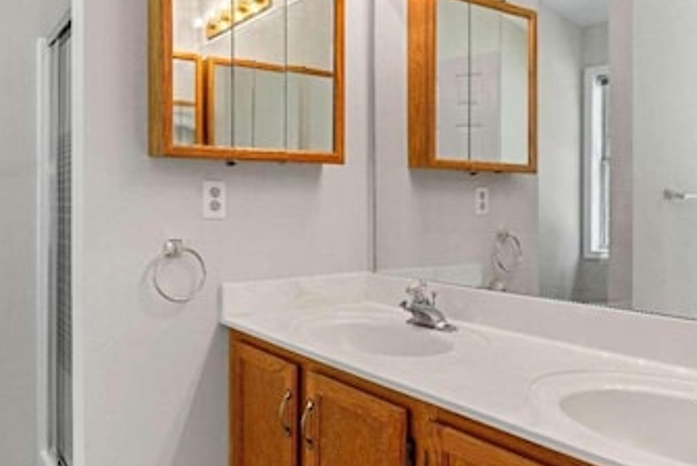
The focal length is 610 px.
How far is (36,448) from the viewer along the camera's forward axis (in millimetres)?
2532

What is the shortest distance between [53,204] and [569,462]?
222 centimetres

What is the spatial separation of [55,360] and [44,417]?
0.27 m

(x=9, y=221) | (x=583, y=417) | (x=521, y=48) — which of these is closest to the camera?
(x=583, y=417)

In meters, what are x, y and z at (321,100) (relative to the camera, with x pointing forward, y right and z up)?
(1.99, -0.10, 0.43)

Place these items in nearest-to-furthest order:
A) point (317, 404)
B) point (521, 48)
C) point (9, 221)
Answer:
point (317, 404), point (521, 48), point (9, 221)

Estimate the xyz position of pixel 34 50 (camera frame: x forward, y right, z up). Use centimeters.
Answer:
(248, -135, 78)

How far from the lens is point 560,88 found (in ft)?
5.53

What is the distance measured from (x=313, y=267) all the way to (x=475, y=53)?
861mm

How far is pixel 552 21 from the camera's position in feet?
5.56

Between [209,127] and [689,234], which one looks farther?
[209,127]

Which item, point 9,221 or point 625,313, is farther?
point 9,221

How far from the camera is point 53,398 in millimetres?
2458

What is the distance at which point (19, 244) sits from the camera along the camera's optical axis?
2473mm

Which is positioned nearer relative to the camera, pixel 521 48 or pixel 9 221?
pixel 521 48

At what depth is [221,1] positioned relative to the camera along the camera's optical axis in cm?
175

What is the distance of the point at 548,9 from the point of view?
5.58 feet

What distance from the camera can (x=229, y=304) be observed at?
187 cm

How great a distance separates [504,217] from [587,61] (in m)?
0.49

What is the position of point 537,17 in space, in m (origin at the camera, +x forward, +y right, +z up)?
(1.74, 0.52, 0.60)

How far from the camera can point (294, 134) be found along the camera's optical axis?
1.93 meters

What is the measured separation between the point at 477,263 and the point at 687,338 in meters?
0.63

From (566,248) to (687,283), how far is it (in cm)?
31
